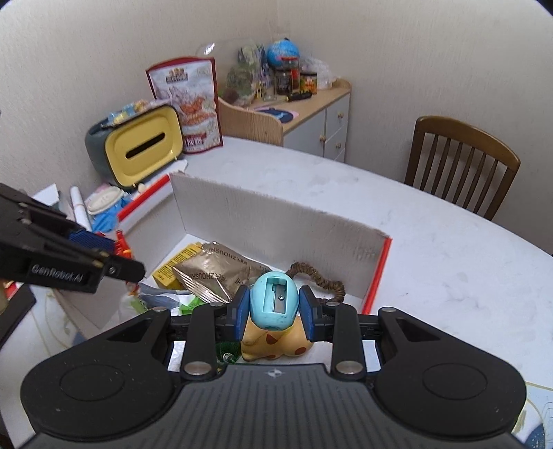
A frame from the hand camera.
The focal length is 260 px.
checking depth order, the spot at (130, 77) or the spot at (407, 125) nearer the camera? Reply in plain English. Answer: Going with the spot at (130, 77).
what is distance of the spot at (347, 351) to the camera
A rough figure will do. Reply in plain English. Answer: I'd say 64 mm.
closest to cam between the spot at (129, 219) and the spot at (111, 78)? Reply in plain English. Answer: It looks like the spot at (129, 219) is nearer.
